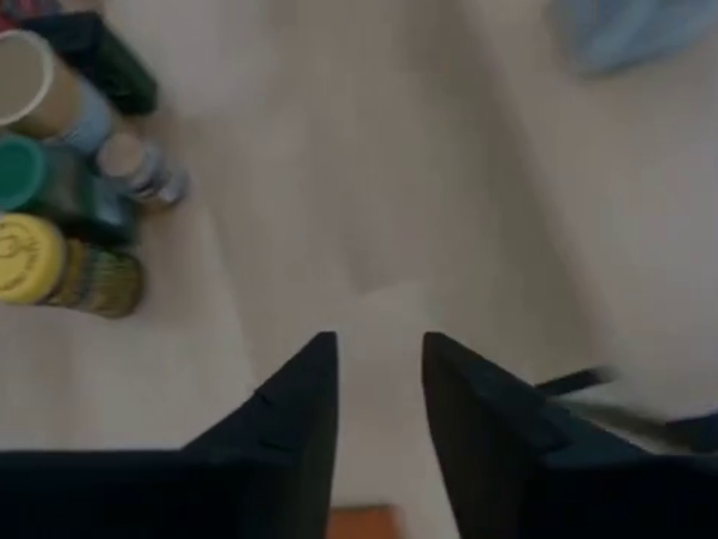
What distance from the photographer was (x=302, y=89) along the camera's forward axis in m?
0.381

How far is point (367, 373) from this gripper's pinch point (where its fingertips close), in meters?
0.237

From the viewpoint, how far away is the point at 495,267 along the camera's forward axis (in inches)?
13.70

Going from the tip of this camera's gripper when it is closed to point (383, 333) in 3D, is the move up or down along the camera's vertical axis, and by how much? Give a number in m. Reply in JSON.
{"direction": "down", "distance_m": 0.026}

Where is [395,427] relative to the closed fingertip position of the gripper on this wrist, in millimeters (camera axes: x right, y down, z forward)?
(19, 89, 223)

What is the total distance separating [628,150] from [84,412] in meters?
0.439

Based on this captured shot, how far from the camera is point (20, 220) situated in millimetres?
260

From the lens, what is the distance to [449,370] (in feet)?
0.283

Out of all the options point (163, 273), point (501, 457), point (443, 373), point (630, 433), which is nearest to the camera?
point (501, 457)

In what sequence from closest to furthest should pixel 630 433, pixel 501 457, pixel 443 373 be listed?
pixel 501 457
pixel 443 373
pixel 630 433

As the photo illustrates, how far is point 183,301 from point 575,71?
33.9 centimetres

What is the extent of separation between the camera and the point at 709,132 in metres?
0.353

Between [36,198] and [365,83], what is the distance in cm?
24.3

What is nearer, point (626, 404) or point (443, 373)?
point (443, 373)

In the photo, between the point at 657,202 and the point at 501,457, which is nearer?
the point at 501,457

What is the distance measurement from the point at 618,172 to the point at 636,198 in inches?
0.86

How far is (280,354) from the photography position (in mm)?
346

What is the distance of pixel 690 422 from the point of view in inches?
12.69

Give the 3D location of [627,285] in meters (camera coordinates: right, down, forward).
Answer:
(0.183, 0.011, 0.340)

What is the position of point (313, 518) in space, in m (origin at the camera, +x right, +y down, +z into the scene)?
(-0.007, 0.036, 0.069)

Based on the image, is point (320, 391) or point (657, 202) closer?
point (320, 391)

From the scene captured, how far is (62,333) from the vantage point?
14.11 inches

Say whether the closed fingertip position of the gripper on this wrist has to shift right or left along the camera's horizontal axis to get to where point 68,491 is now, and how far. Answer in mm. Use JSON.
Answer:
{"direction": "left", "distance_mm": 27}

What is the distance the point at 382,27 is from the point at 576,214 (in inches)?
8.16

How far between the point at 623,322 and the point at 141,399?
1.126ft

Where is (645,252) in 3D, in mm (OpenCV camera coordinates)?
(197, -12, 343)

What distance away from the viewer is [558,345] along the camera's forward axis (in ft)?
1.103
